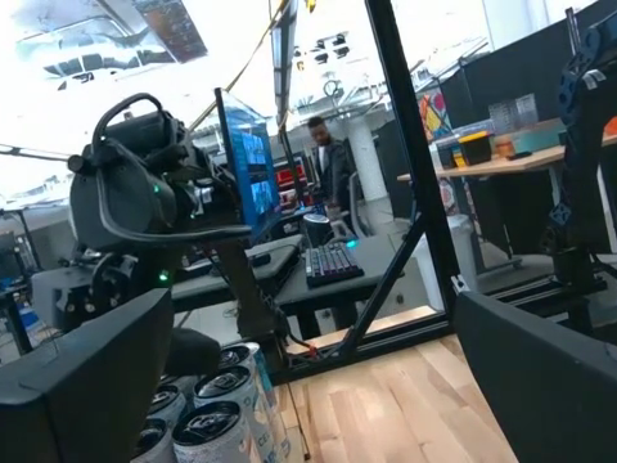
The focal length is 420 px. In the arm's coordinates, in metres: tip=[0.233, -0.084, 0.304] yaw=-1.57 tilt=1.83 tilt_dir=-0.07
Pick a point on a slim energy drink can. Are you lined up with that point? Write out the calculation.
Slim energy drink can: at (212, 432)
Where the gripper would land if it went straight down: below the image
Error right in the image ≈ -0.090 m
Error up in the image ≈ 0.186 m
Image right, in the arm's axes = (cos(yaw), sin(yaw)) = (cos(-1.57), sin(-1.57)) = (0.001, -1.000)
Image up, in the arm's axes = (-sin(yaw), cos(yaw)) = (1.000, 0.001)
Move = error right * image right + error up * image up = -0.090 * (0.001, -1.000) + 0.186 * (1.000, 0.001) = (0.186, 0.090) m
New position = tip + move = (0.233, -0.084) + (0.186, 0.090) = (0.419, 0.006) m
Distance to move = sqrt(0.186^2 + 0.090^2) = 0.207 m
Lined up (within 0.02 m)? 0.207 >= 0.02, so no
